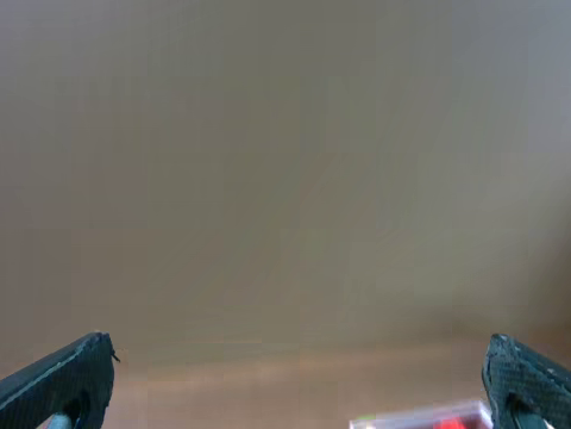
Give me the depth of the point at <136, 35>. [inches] ~20.2 in.
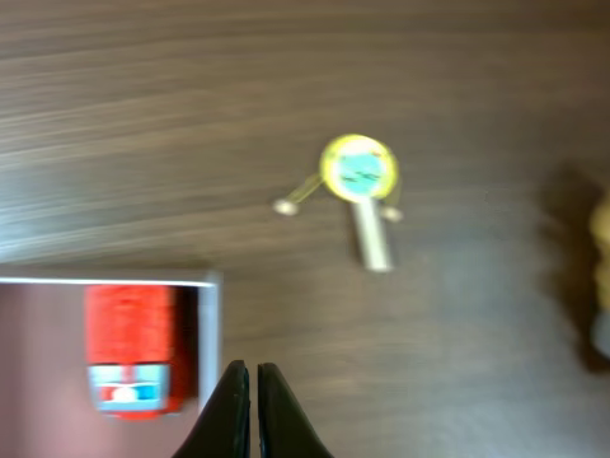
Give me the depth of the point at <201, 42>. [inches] ~12.1 in.
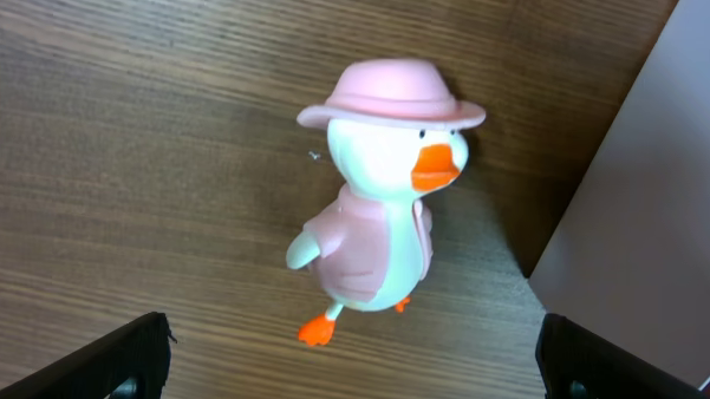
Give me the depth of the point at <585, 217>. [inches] ~6.9 in.
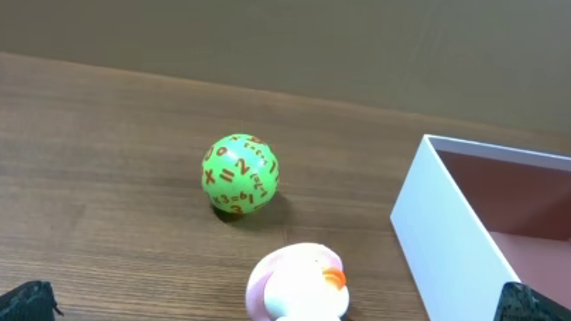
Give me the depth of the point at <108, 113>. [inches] ~18.9 in.
